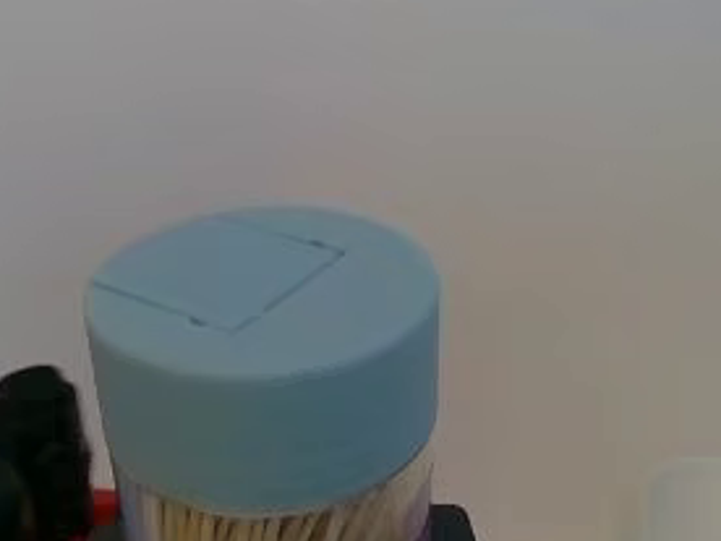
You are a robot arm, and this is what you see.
### What does the pale blue-grey lid at (265,338) measure across?
Around 42 mm, I'd say.

### Need depth of the pale blue-grey lid at (265,338) from the camera.
Looks like 120 mm.

